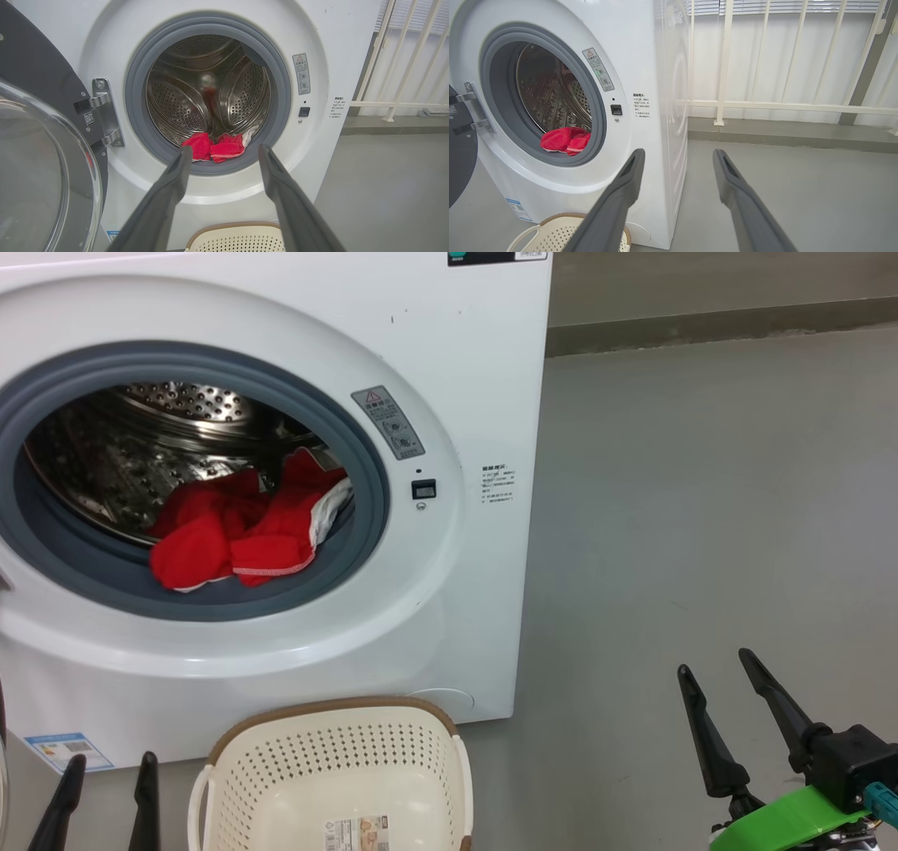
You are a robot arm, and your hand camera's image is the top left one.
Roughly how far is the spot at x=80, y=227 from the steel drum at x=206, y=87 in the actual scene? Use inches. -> The distance is about 22.6in.
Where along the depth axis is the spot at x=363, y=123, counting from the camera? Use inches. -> Roughly 57.0in.
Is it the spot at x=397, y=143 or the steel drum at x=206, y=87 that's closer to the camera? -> That's the steel drum at x=206, y=87.
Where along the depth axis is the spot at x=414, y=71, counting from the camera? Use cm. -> I'd estimate 133.1cm.
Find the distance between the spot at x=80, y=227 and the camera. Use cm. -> Looks like 23.2cm.
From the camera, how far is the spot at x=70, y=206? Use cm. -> The spot at x=70, y=206 sits about 23.6cm away.
